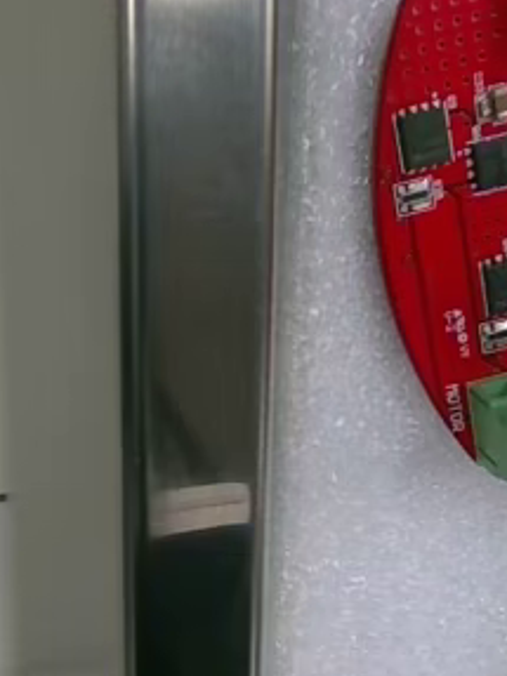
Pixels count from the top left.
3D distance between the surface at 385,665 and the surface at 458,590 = 17 millimetres
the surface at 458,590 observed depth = 146 millimetres
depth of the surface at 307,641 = 142 millimetres
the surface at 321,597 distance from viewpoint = 141 millimetres
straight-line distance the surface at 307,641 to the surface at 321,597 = 8 millimetres
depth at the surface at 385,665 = 145 millimetres
